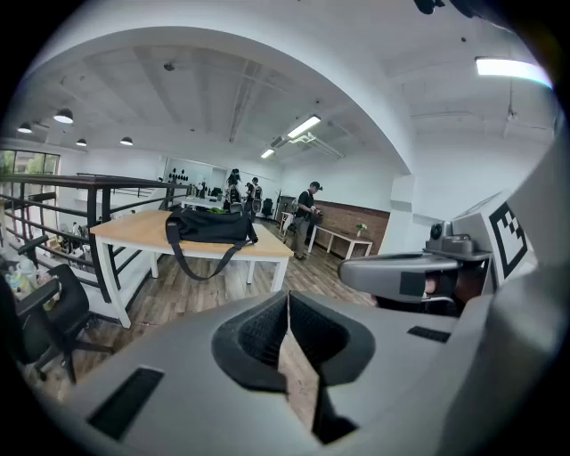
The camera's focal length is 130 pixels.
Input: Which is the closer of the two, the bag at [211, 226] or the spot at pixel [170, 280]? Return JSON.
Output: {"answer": "bag at [211, 226]"}
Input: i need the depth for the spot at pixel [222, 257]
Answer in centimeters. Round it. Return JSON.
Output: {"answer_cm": 65}
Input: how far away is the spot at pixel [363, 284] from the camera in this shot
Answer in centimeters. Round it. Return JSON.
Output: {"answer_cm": 10}
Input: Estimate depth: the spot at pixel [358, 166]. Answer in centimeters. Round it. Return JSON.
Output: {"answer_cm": 298}
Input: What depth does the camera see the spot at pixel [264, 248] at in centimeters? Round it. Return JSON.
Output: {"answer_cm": 79}
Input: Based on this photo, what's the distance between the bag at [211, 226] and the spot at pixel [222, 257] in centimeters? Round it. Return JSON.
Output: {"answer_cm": 18}
